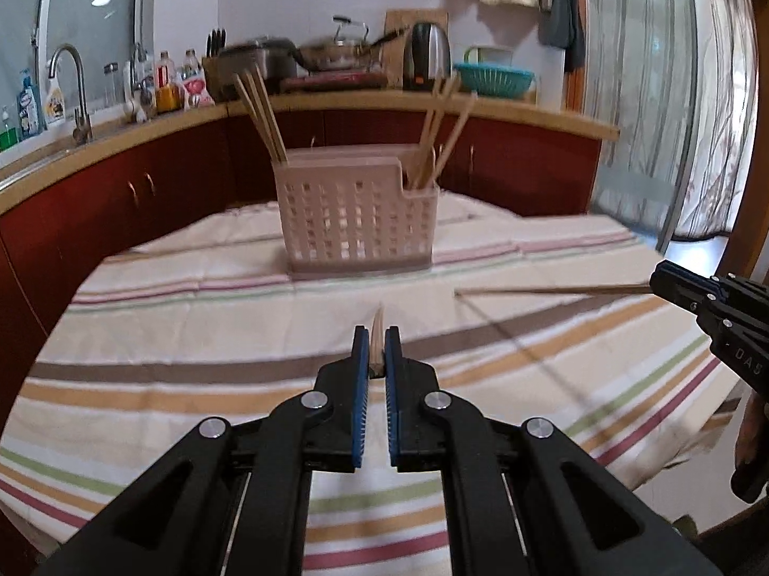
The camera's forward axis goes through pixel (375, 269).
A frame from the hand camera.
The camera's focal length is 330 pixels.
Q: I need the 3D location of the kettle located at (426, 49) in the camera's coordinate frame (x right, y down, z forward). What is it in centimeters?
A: (13.7, -58.7, 78.3)
